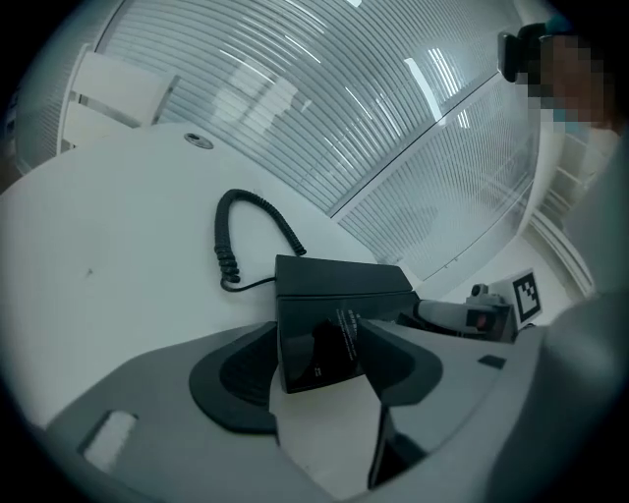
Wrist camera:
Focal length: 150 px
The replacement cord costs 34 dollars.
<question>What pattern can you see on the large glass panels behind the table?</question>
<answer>The glass panels show many thin parallel stripes, like closed blinds.</answer>
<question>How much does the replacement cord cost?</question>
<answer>34 dollars</answer>
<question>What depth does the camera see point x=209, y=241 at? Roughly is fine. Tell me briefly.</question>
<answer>Estimated at 13 cm.</answer>
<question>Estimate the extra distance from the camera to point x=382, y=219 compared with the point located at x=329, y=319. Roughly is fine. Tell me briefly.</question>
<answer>49 cm farther.</answer>
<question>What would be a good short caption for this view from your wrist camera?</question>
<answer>Gripper holding a black device at a white table</answer>
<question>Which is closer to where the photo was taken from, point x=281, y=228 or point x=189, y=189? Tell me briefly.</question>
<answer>The nearer one is point x=189, y=189.</answer>
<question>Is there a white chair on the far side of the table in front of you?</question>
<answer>Yes, a white chair is at the far side of the table.</answer>
